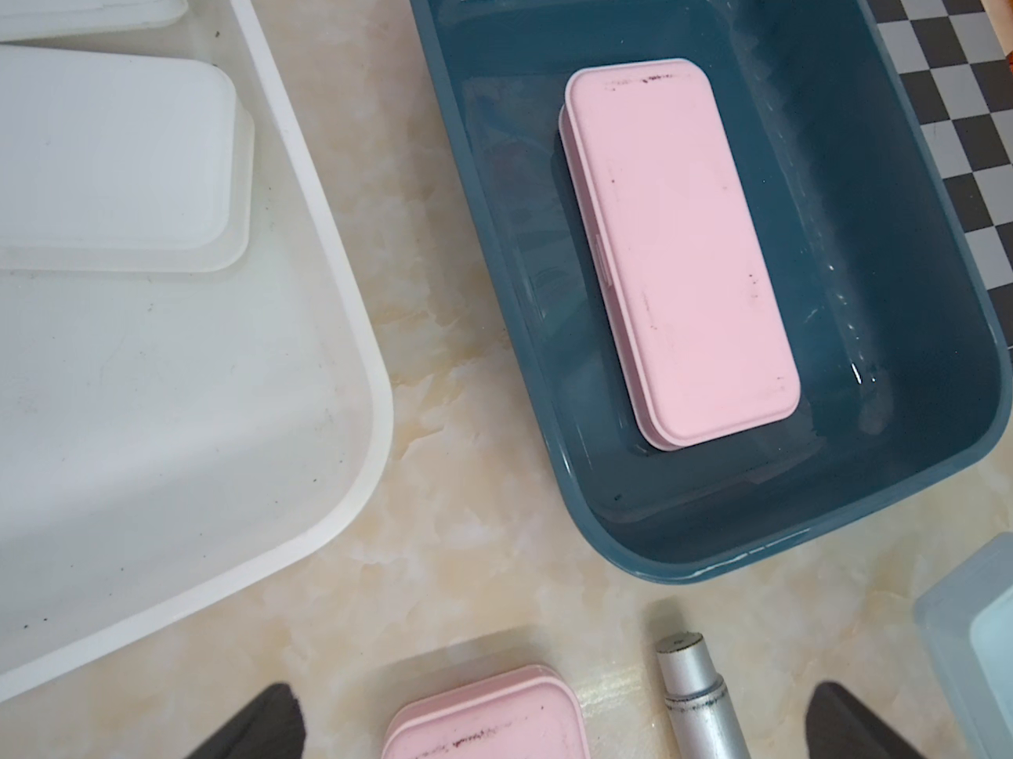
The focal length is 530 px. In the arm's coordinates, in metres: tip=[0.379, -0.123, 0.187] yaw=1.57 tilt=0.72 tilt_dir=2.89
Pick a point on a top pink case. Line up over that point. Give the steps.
Top pink case: pixel (692, 309)
Going straight down, the gripper lands at: (483, 606)
Error right in the image ≈ 0.099 m
Error up in the image ≈ 0.137 m
Image right, in the arm's axes = (cos(yaw), sin(yaw)) = (cos(1.57), sin(1.57)) = (0.001, 1.000)
Image up, in the arm's axes = (-sin(yaw), cos(yaw)) = (-1.000, 0.001)
Move = error right × image right + error up × image up = 0.099 × (0.001, 1.000) + 0.137 × (-1.000, 0.001) = (-0.137, 0.099) m
Goal = tip + move = (0.379, -0.123) + (-0.137, 0.099) = (0.242, -0.024) m
Distance to move = √((-0.137)² + 0.099²) = 0.169 m
Lined up already (within 0.02 m)? 0.169 ≥ 0.02, so no
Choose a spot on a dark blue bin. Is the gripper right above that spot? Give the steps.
Dark blue bin: pixel (901, 356)
Going straight down, the gripper lands at: (483, 606)
Error right in the image ≈ 0.240 m
Error up in the image ≈ 0.128 m
Image right, in the arm's axes = (cos(yaw), sin(yaw)) = (cos(1.57), sin(1.57)) = (0.001, 1.000)
Image up, in the arm's axes = (-sin(yaw), cos(yaw)) = (-1.000, 0.001)
Move = error right × image right + error up × image up = 0.240 × (0.001, 1.000) + 0.128 × (-1.000, 0.001) = (-0.128, 0.240) m
Goal = tip + move = (0.379, -0.123) + (-0.128, 0.240) = (0.251, 0.117) m
Distance to move = √((-0.128)² + 0.240²) = 0.272 m
Lined up (within 0.02 m)? 0.272 ≥ 0.02, so no
